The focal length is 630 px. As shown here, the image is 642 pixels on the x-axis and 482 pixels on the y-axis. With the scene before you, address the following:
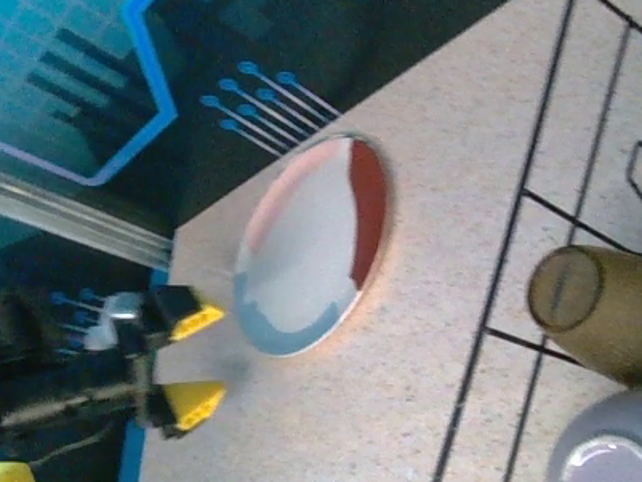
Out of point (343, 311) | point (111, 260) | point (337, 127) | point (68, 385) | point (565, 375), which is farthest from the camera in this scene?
point (111, 260)

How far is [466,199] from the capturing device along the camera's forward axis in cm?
54.9

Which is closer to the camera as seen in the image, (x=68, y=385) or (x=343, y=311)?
(x=68, y=385)

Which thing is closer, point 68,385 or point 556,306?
point 556,306

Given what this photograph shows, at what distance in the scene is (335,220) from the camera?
67.1cm

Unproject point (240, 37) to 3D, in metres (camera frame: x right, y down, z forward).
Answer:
(-0.083, -0.210, 0.659)

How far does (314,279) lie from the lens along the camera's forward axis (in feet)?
2.162

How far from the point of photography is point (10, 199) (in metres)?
0.887

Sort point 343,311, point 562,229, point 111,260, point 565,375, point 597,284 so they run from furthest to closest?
point 111,260 > point 343,311 > point 562,229 > point 565,375 > point 597,284

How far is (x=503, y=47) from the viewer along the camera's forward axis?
0.583 m

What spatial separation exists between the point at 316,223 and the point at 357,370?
189 millimetres

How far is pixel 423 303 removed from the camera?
54.4cm

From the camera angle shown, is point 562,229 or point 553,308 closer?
point 553,308

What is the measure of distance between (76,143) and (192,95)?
0.634 ft

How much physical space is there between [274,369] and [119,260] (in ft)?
1.410

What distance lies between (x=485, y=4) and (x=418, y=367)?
1.163 ft

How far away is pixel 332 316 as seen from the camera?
2.006ft

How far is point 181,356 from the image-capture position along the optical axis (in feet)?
2.747

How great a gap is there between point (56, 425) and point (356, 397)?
258 mm

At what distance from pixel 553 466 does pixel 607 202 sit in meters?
0.209

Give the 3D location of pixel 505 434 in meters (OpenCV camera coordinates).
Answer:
(0.131, 0.138, 0.437)

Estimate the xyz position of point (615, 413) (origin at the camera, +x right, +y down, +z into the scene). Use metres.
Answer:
(0.149, 0.088, 0.309)

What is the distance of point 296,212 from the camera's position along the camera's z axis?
28.99 inches
